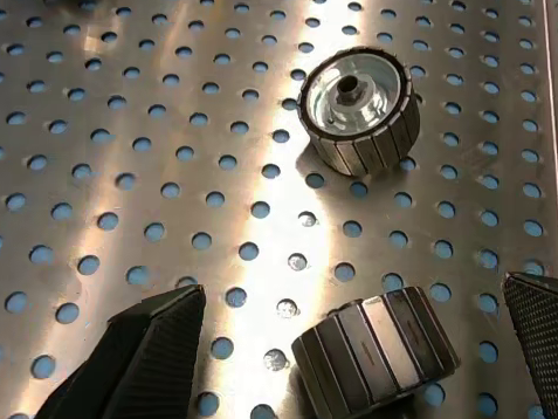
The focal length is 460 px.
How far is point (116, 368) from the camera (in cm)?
6.7
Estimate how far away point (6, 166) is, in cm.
15.3
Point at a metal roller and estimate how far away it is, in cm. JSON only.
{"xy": [358, 102], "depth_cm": 14.5}
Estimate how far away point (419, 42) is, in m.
0.190
